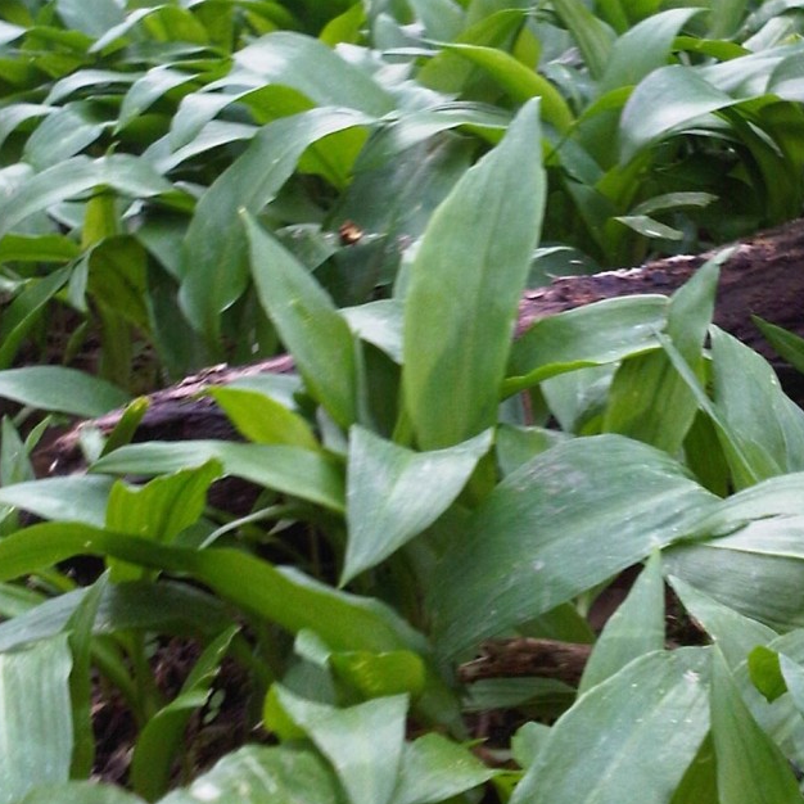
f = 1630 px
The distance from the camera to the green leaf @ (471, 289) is 70 centimetres.
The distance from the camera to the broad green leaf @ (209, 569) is 63 centimetres.
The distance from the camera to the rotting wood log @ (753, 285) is 90 centimetres.
